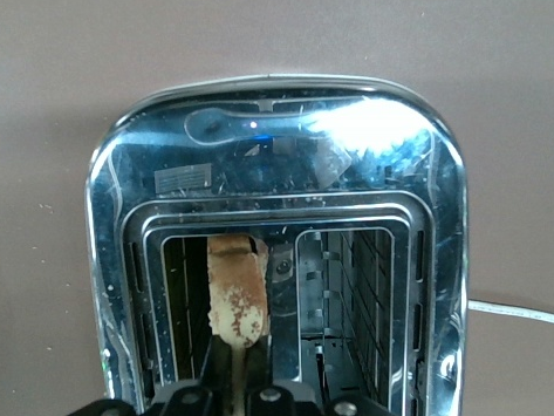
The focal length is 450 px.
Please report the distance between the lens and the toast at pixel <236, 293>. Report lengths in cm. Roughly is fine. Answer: About 15 centimeters
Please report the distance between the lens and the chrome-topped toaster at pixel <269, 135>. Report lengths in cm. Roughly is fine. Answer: About 16 centimeters
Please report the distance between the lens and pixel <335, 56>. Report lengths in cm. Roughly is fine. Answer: About 33 centimeters
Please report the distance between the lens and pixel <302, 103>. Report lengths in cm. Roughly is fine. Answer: About 16 centimeters
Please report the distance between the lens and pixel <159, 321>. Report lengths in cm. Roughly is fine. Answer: About 18 centimeters
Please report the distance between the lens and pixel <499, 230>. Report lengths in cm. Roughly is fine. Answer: About 36 centimeters
